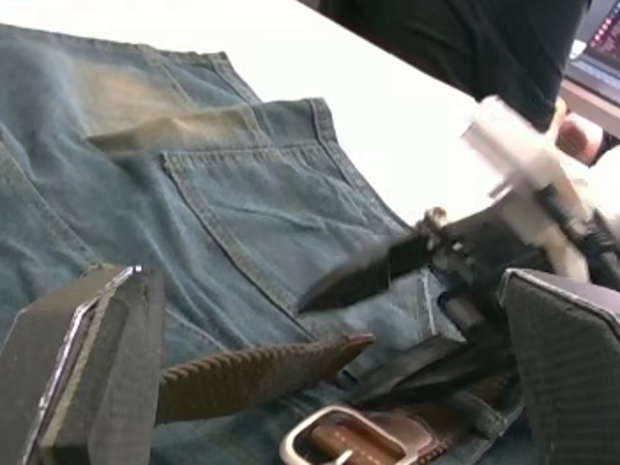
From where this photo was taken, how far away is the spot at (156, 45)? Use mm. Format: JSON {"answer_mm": 669}
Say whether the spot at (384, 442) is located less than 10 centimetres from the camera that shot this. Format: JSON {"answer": false}
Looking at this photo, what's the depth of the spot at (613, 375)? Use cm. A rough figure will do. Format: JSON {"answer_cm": 7}
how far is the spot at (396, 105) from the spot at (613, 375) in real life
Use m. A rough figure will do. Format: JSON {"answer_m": 0.72}
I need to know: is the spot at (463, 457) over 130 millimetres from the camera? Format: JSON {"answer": true}
